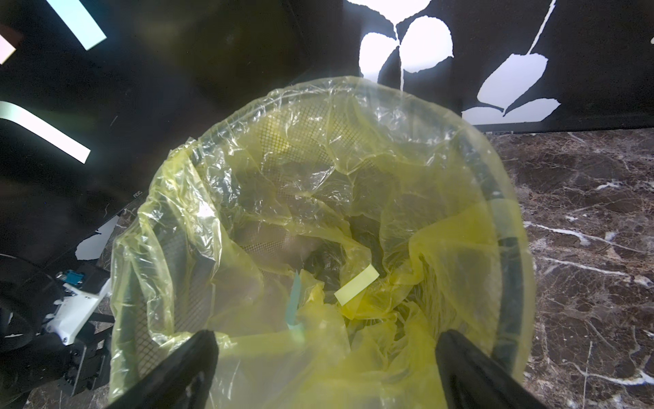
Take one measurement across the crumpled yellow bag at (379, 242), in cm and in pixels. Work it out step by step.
Real size: about 24.4 cm
Endpoints: (113, 242), (528, 242)
Apparent size = 528 - 113 = 415 px
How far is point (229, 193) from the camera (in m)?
0.198
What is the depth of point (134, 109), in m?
0.252
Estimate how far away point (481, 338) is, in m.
0.099
